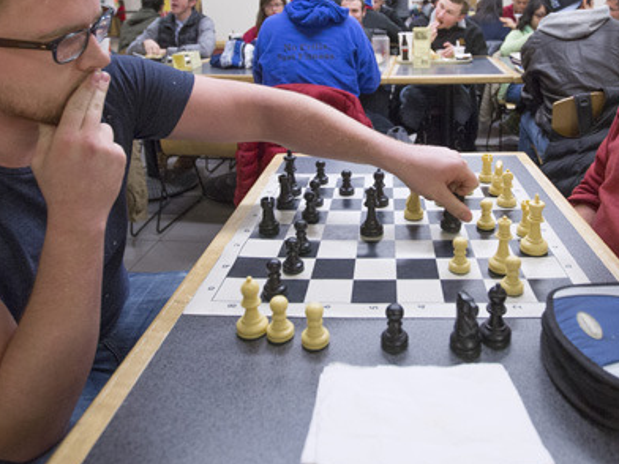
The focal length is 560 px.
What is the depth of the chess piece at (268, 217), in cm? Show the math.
Opposite edges: (268, 196), (268, 238)
Physical size ~ 9.7 cm
Size in the image = 238 - 196 = 42 px
Distance = focal length * physical size / size in the image = 560 * 9.7 / 42 = 129.3 cm
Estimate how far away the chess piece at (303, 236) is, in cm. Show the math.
Opposite edges: (300, 220), (309, 256)
Physical size ~ 7.9 cm
Size in the image = sqrt((309 - 300)**2 + (256 - 220)**2) = 37 px
Distance = focal length * physical size / size in the image = 560 * 7.9 / 37 = 119.6 cm
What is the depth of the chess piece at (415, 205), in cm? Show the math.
Opposite edges: (414, 191), (414, 222)
Physical size ~ 7.6 cm
Size in the image = 222 - 191 = 31 px
Distance = focal length * physical size / size in the image = 560 * 7.6 / 31 = 137.3 cm
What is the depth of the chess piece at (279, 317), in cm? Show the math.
Opposite edges: (282, 295), (279, 344)
Physical size ~ 8.1 cm
Size in the image = sqrt((282 - 279)**2 + (344 - 295)**2) = 49 px
Distance = focal length * physical size / size in the image = 560 * 8.1 / 49 = 92.6 cm
